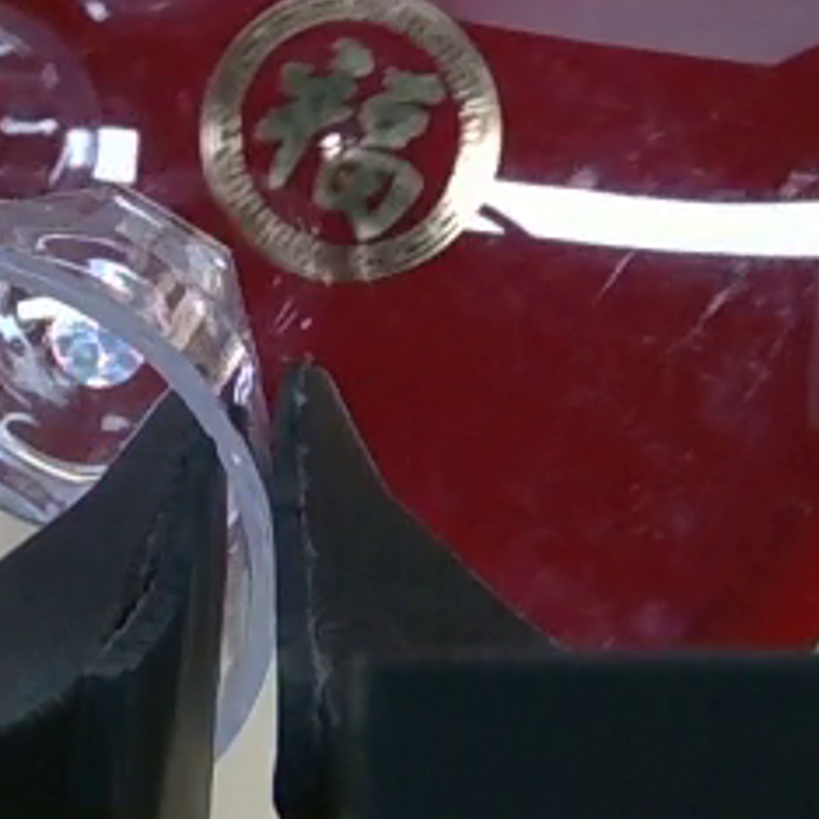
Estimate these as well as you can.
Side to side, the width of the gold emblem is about fifty-five millimetres.
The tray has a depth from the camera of two hundred fifty-five millimetres.
